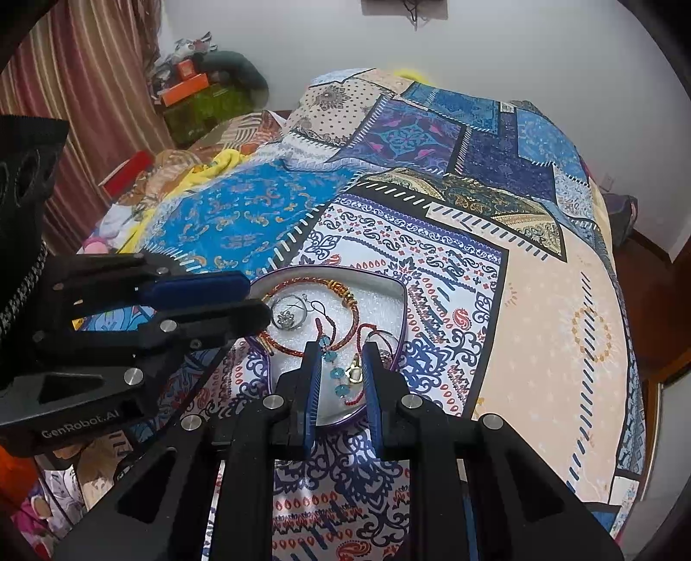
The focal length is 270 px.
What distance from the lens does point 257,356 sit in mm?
167

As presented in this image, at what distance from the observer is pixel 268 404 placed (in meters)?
0.07

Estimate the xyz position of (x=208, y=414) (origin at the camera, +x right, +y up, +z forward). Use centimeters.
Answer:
(-8.3, -8.4, 14.4)

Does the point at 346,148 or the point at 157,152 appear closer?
the point at 346,148

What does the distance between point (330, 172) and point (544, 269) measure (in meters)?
0.30

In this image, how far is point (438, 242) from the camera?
0.709ft

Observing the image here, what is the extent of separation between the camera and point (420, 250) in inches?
8.40

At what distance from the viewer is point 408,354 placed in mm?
164

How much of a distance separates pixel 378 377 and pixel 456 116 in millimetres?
669

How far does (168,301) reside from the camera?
11.2 cm

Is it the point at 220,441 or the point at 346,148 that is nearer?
the point at 220,441

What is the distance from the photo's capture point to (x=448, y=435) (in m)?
0.06

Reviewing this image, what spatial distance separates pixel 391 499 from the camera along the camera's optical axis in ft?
0.34

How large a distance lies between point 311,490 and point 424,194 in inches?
10.52

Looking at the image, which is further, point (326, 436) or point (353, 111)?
point (353, 111)

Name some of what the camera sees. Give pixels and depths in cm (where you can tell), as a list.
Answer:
- small gold charm [355, 371]
- patchwork bedspread [561, 310]: 16.8 cm
- jewelry tray [399, 297]: 15.1 cm

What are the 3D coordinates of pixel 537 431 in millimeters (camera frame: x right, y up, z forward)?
(130, -95, 117)

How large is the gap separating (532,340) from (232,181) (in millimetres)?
376
